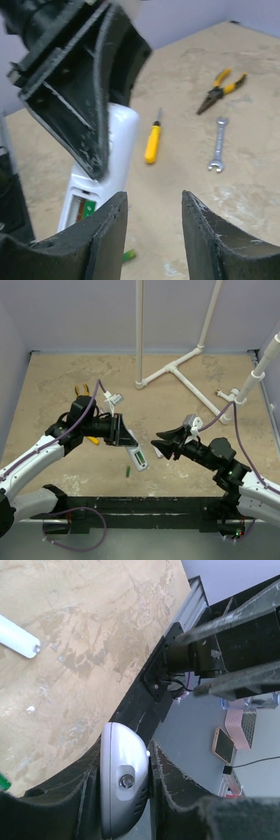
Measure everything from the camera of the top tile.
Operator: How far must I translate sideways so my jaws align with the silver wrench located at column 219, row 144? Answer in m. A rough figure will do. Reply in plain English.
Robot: I need to move sideways to line up with the silver wrench located at column 219, row 144, and the move is 0.11 m right.
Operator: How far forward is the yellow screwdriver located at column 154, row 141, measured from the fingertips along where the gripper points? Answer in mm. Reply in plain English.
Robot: The gripper's remaining advance to be level with the yellow screwdriver located at column 154, row 141 is 255 mm.
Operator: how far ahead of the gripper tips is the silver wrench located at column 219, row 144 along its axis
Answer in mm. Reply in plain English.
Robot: In the pointing direction, the distance still to close between the jaws and the silver wrench located at column 219, row 144 is 240 mm.
